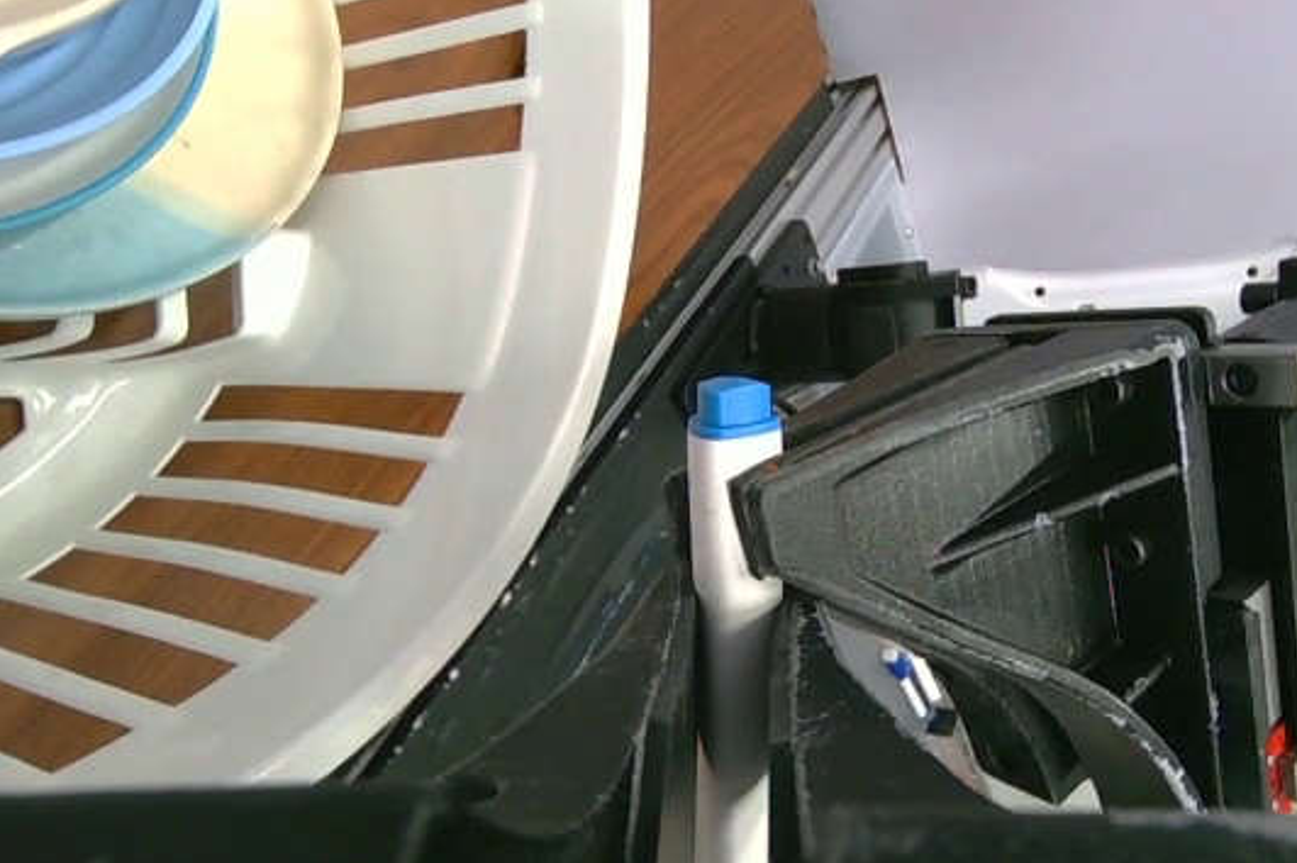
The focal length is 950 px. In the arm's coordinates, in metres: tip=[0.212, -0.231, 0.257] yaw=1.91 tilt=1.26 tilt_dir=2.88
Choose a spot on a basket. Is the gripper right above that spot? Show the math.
Basket: pixel (281, 474)
Spot straight below the gripper: (740, 588)
Offset right in the image ~ 0.029 m (measured parallel to the ground, though from here the point appears left of the landing spot)
Offset up in the image ~ 0.019 m
Image right, in the arm's axes = (cos(yaw), sin(yaw)) = (cos(1.91), sin(1.91)) = (-0.333, 0.943)
Image up, in the arm's axes = (-sin(yaw), cos(yaw)) = (-0.943, -0.333)
Move = offset right * image right + offset up * image up = 0.029 * (-0.333, 0.943) + 0.019 * (-0.943, -0.333) = (-0.028, 0.021) m
Goal = tip + move = (0.212, -0.231) + (-0.028, 0.021) = (0.184, -0.210) m
Length of the move = sqrt((-0.028)**2 + 0.021**2) = 0.035 m
Lined up (within 0.02 m)? 0.035 >= 0.02, so no
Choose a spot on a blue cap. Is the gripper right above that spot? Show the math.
Blue cap: pixel (732, 401)
Spot straight below the gripper: (740, 588)
Offset right in the image ~ -0.022 m
Offset up in the image ~ 0.027 m
Image right, in the arm's axes = (cos(yaw), sin(yaw)) = (cos(1.91), sin(1.91)) = (-0.333, 0.943)
Image up, in the arm's axes = (-sin(yaw), cos(yaw)) = (-0.943, -0.333)
Move = offset right * image right + offset up * image up = -0.022 * (-0.333, 0.943) + 0.027 * (-0.943, -0.333) = (-0.018, -0.030) m
Goal = tip + move = (0.212, -0.231) + (-0.018, -0.030) = (0.194, -0.261) m
Length of the move = sqrt((-0.018)**2 + (-0.030)**2) = 0.035 m
Lined up (within 0.02 m)? 0.035 >= 0.02, so no
